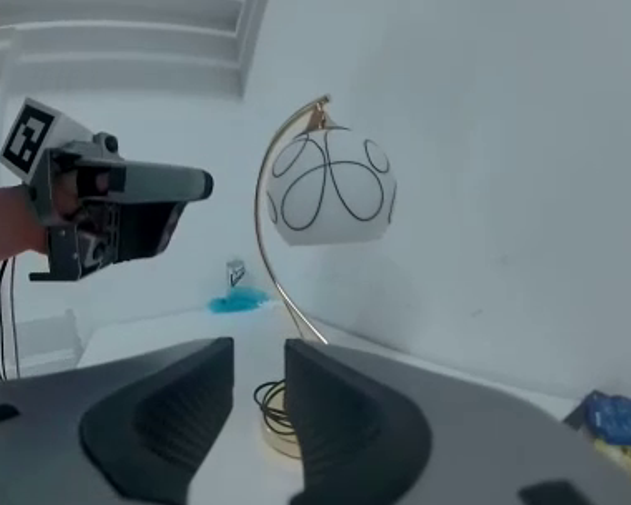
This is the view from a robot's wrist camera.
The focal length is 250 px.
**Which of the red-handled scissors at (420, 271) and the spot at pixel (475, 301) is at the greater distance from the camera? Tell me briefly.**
The camera can't see the red-handled scissors from here.

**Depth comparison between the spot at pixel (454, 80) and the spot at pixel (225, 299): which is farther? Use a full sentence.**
Given the spot at pixel (454, 80) and the spot at pixel (225, 299), the farther one from the lens is the spot at pixel (225, 299).

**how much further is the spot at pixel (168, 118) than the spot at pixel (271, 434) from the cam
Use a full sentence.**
The spot at pixel (168, 118) sits deeper in the scene than the spot at pixel (271, 434), by 13.9 in.

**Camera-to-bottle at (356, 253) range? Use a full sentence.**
I'd need a view that shows the bottle, and this one doesn't.

